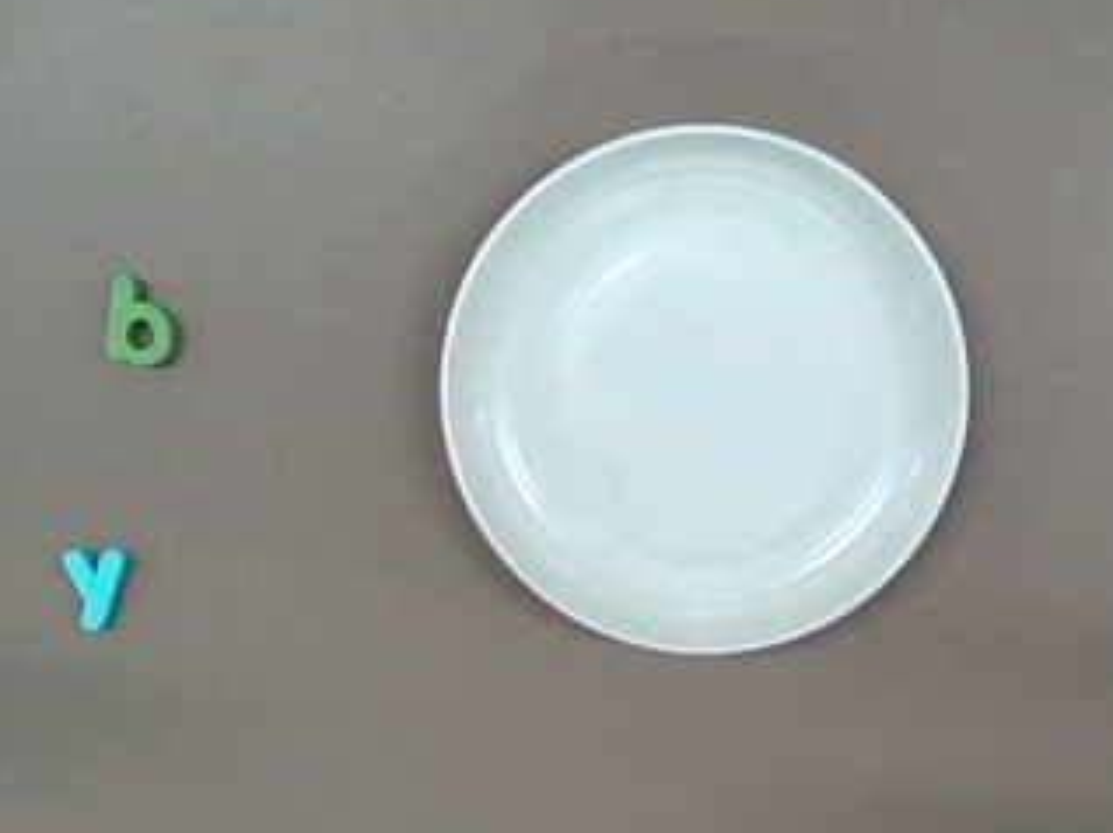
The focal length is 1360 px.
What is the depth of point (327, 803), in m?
0.566
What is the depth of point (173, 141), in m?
0.510
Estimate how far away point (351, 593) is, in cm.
54.8
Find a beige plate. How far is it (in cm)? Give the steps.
Position in the image: (705, 390)
Endpoints: (439, 392), (971, 392)
Apparent size = 971 − 439 = 532 px
Real size ≈ 20.0 cm
Depth = focal length × real size ÷ apparent size = 1360 × 20.0 ÷ 532 = 51.1 cm
